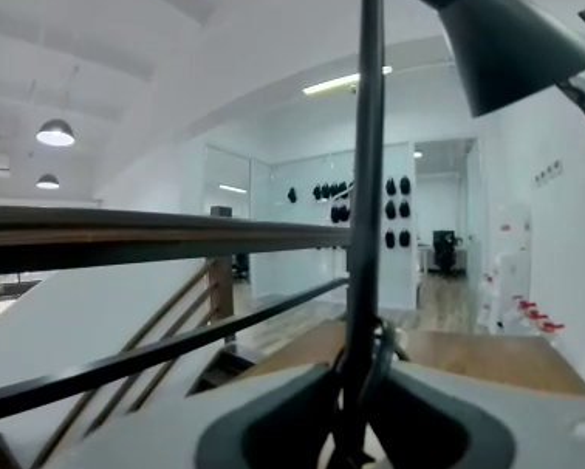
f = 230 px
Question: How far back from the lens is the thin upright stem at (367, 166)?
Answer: Somewhere near 3.7 in.

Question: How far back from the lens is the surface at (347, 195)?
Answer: Somewhere near 140.4 in.

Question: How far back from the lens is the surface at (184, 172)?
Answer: Somewhere near 123.8 in.

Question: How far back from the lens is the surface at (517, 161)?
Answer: Somewhere near 68.1 in.

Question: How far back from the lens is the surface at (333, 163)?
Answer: Somewhere near 147.3 in.

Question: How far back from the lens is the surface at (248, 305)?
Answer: Somewhere near 143.0 in.

